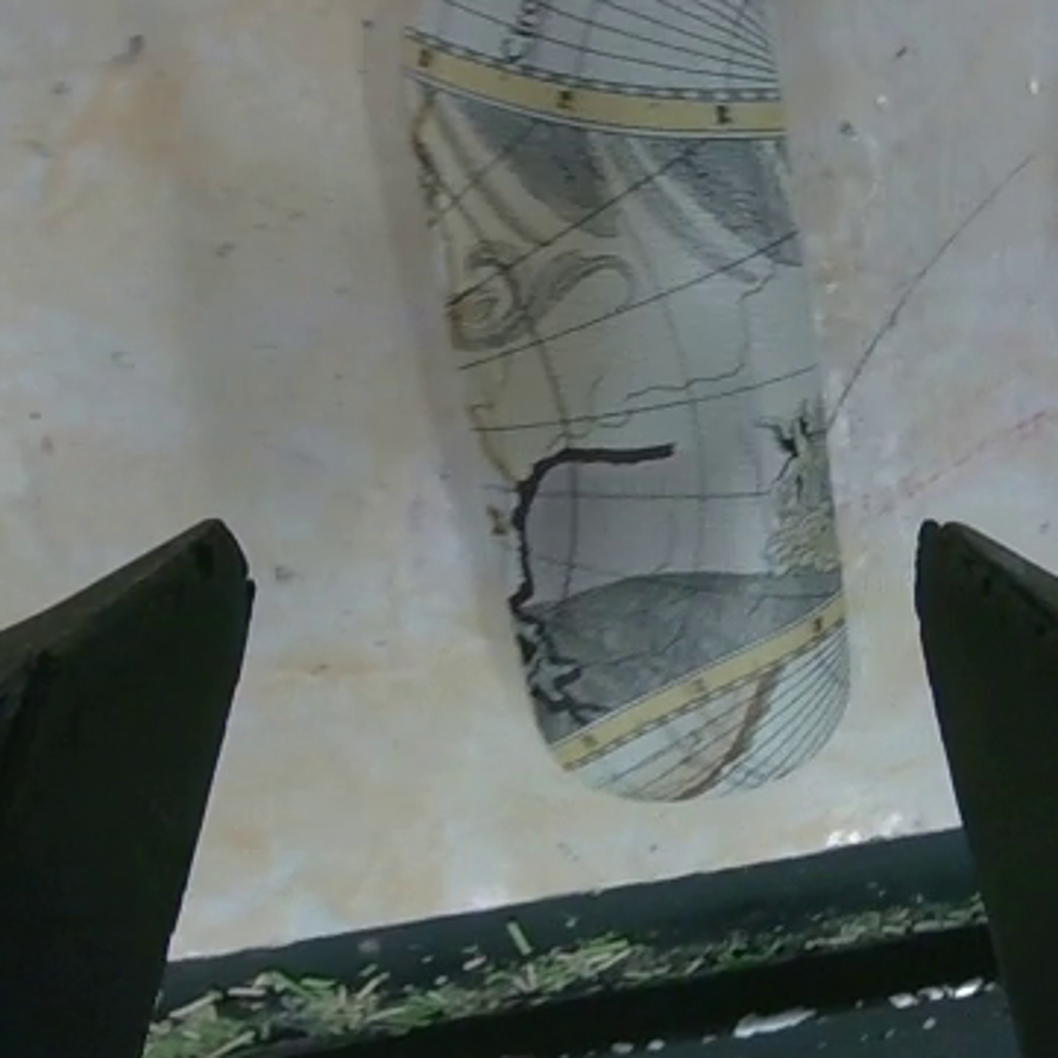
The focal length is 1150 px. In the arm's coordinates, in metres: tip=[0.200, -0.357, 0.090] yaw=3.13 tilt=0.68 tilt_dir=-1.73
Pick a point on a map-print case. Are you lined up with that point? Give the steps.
Map-print case: at (631, 341)
Spot straight below the gripper: (553, 466)
Gap right in the image ~ 0.012 m
Gap up in the image ~ 0.021 m
Image right, in the arm's axes = (cos(yaw), sin(yaw)) = (cos(3.13), sin(3.13)) = (-1.000, 0.012)
Image up, in the arm's axes = (-sin(yaw), cos(yaw)) = (-0.012, -1.000)
Move = gap right * image right + gap up * image up = 0.012 * (-1.000, 0.012) + 0.021 * (-0.012, -1.000) = (-0.012, -0.021) m
Goal = tip + move = (0.200, -0.357) + (-0.012, -0.021) = (0.188, -0.378) m
Length of the move = sqrt((-0.012)**2 + (-0.021)**2) = 0.024 m
Lined up (within 0.02 m)? 0.024 >= 0.02, so no
